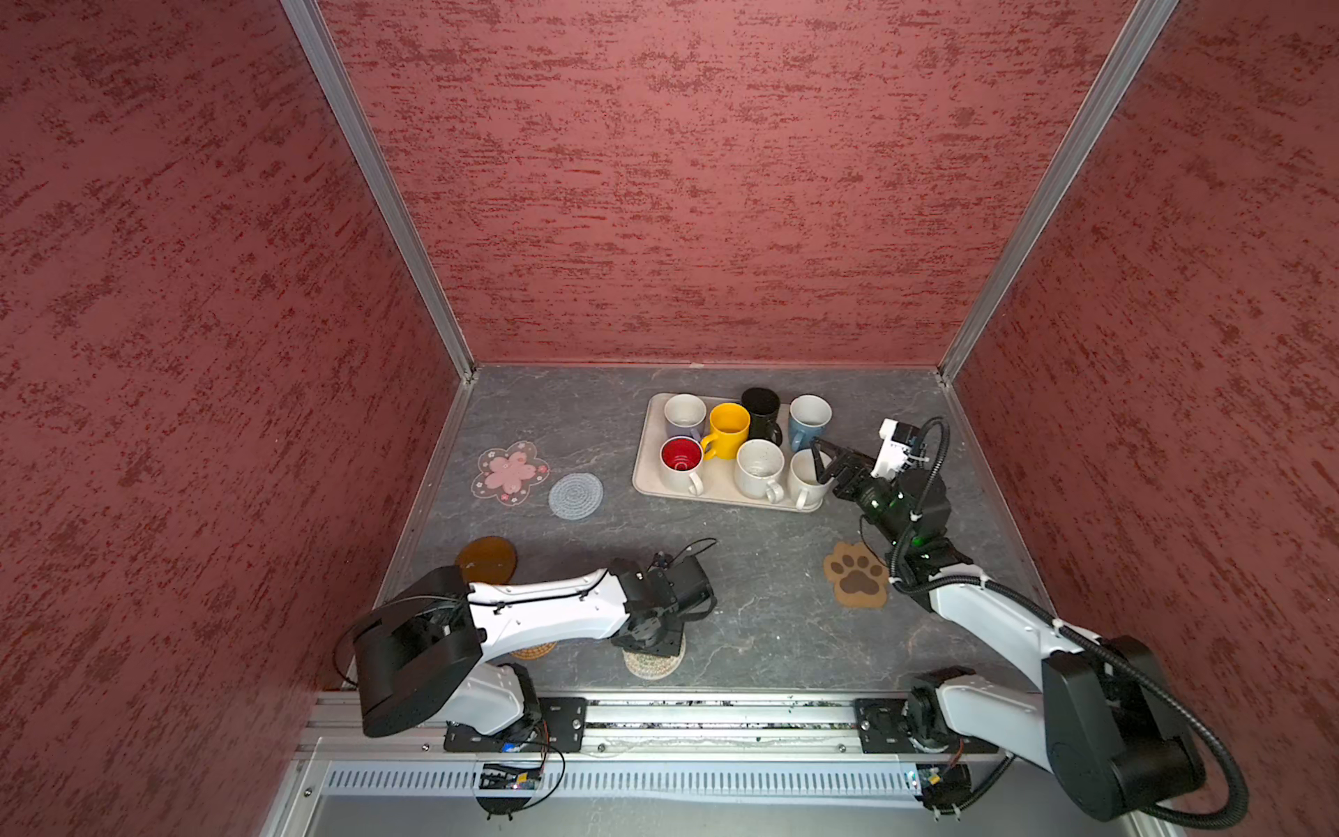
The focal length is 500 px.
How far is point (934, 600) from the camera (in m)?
0.62
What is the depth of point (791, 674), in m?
0.81
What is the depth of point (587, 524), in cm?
98.0
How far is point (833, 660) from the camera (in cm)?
82.4
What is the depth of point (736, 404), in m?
1.04
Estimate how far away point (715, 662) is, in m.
0.82
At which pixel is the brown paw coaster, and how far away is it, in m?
(858, 575), 0.898 m
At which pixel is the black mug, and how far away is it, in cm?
(761, 403), 105.4 cm
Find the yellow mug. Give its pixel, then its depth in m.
(730, 421), 1.056 m
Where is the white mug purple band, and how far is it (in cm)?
(684, 414), 109.5 cm
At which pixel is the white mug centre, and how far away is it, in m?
(759, 465), 1.026 m
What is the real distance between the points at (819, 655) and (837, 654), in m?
0.03
